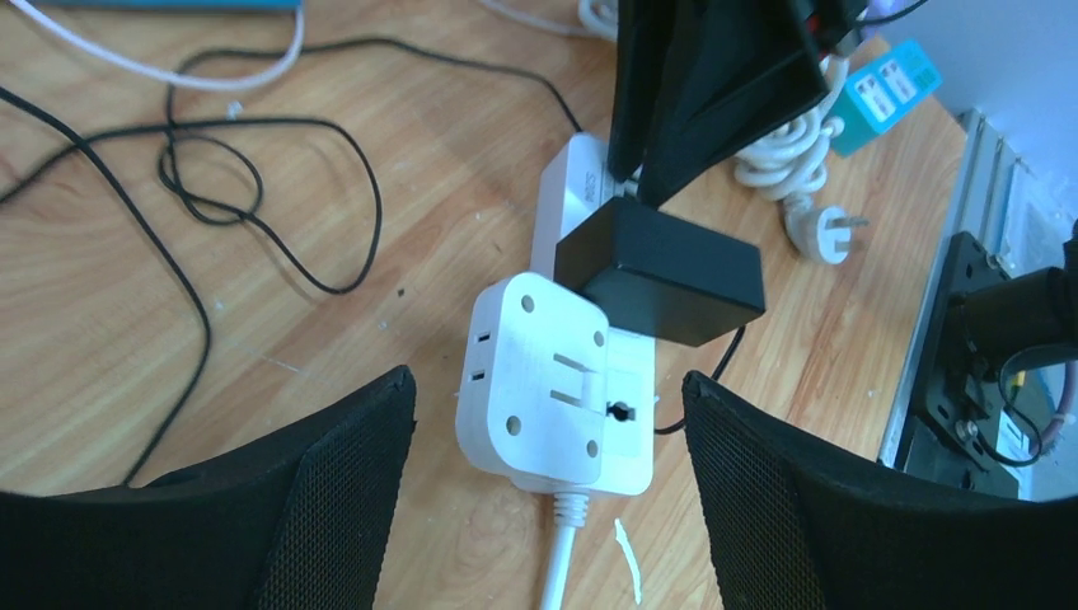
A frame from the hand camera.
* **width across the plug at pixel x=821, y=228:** 4.3 centimetres
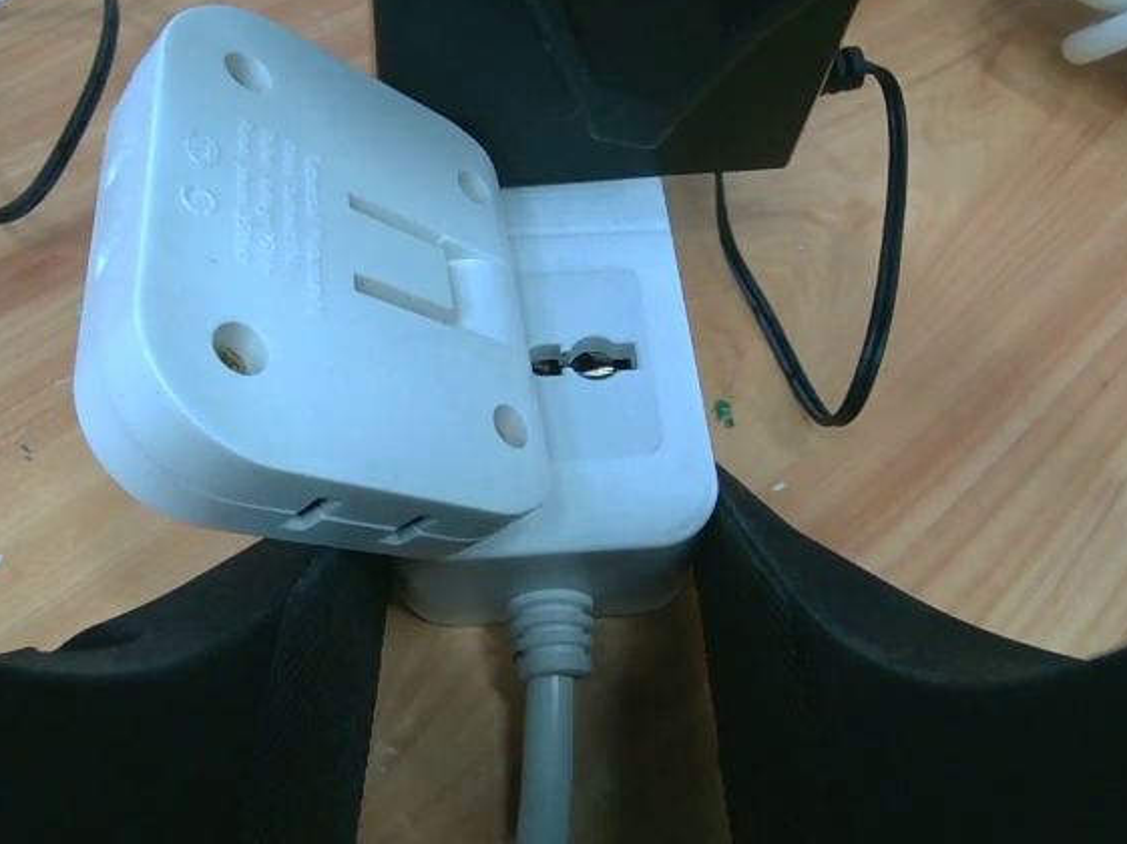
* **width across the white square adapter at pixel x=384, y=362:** 8.4 centimetres
